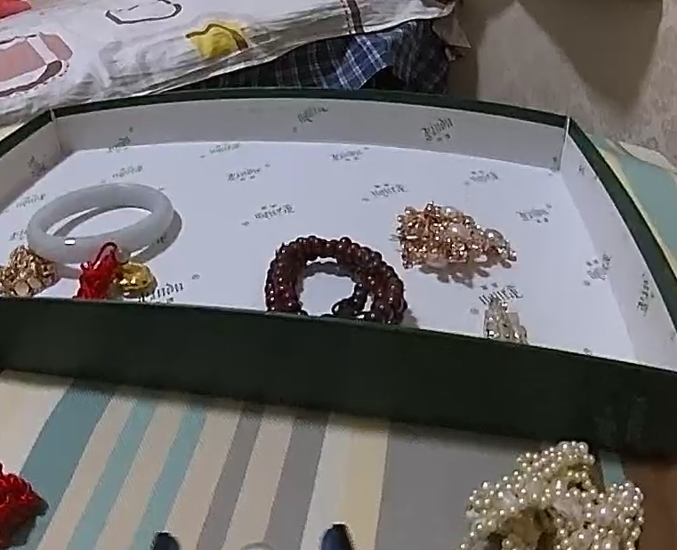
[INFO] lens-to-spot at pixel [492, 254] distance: 8.7 inches.
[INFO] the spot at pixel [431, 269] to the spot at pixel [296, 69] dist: 26.9 inches.
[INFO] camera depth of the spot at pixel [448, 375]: 5.4 inches.
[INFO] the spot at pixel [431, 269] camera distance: 8.5 inches.
